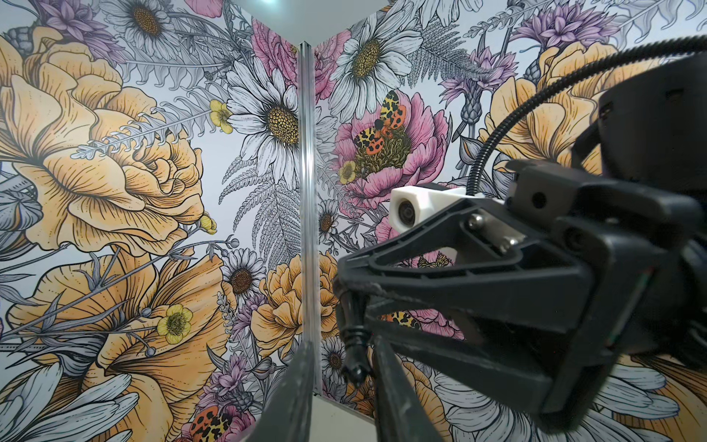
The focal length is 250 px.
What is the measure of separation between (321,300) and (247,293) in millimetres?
225

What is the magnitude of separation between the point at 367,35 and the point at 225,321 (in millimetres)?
752

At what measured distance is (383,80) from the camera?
24.95 inches

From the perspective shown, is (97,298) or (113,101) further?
(113,101)

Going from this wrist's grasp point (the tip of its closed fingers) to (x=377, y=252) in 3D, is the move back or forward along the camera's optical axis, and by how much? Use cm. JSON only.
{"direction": "forward", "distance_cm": 1.9}

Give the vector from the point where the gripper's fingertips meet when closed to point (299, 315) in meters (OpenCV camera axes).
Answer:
(-0.131, 0.229, 0.630)

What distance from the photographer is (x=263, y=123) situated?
658mm

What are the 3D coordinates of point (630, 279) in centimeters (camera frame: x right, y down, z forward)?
(8.6, 1.9, 7.4)

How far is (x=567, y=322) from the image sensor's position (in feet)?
0.265

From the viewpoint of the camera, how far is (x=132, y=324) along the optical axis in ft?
1.366

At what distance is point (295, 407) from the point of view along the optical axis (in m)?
0.065

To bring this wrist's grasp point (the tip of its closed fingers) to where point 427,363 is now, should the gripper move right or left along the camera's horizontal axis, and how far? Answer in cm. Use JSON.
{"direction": "right", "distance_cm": 3.3}

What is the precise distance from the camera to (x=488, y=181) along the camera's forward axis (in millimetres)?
497

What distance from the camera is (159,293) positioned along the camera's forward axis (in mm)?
449

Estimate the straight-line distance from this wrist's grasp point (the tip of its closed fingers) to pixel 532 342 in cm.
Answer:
7.5

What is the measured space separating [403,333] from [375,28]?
2.452ft

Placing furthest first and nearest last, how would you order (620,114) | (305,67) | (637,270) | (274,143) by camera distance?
(305,67) > (274,143) > (620,114) > (637,270)

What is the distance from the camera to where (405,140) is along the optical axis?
59.8cm

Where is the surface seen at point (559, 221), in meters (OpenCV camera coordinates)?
(0.075, 0.003, 0.086)

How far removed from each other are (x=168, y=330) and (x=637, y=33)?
90.8 cm

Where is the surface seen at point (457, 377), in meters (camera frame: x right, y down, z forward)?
(0.043, 0.059, 0.095)

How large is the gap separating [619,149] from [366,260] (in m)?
0.148

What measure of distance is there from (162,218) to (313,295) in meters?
0.429

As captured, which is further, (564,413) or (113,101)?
(113,101)

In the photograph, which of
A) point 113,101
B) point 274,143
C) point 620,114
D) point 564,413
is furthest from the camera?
point 274,143

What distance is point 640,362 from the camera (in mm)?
373

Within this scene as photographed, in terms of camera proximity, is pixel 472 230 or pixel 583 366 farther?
pixel 472 230
